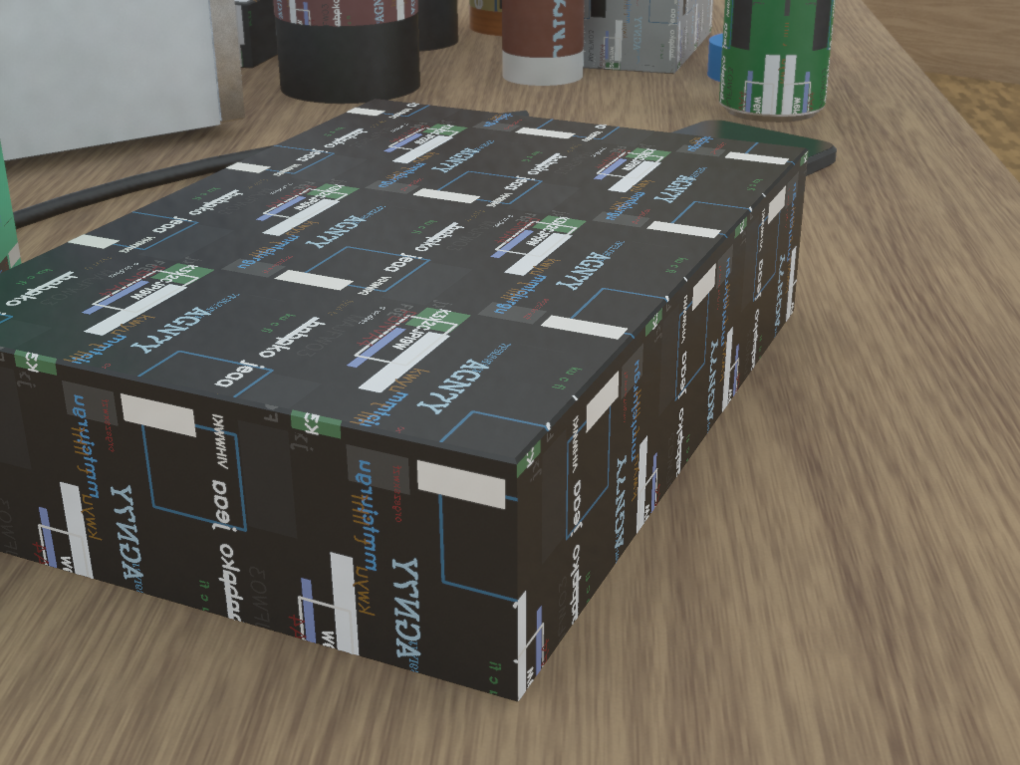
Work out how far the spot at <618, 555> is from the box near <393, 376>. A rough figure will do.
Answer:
8 cm.
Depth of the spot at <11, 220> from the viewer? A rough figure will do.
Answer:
42 cm.
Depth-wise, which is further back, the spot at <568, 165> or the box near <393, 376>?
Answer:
The spot at <568, 165>.
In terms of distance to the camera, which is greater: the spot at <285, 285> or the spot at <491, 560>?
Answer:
The spot at <285, 285>.
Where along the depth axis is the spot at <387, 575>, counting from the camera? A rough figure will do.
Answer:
29 cm.
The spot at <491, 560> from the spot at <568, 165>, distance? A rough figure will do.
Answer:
19 cm.
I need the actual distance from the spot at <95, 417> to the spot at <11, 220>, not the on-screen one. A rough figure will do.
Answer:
14 cm.
